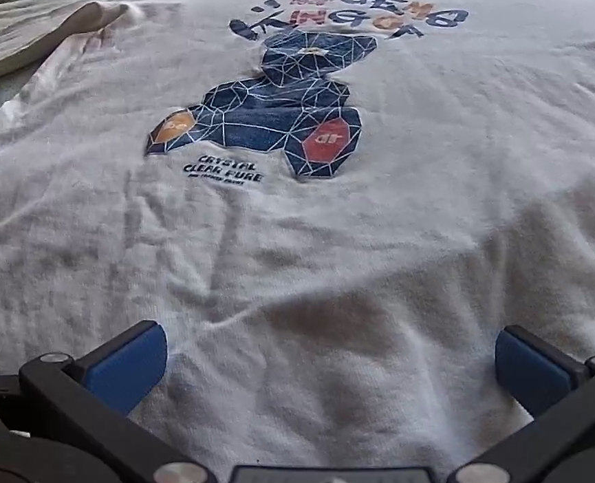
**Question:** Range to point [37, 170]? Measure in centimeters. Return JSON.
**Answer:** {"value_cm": 25.4}

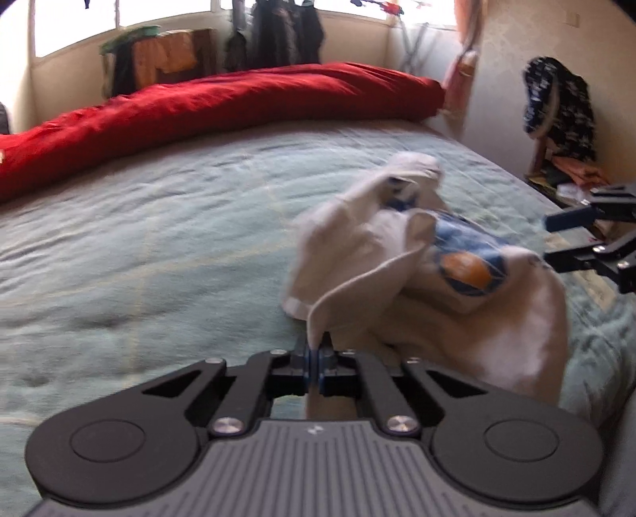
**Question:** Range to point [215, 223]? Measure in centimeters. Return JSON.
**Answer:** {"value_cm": 33.2}

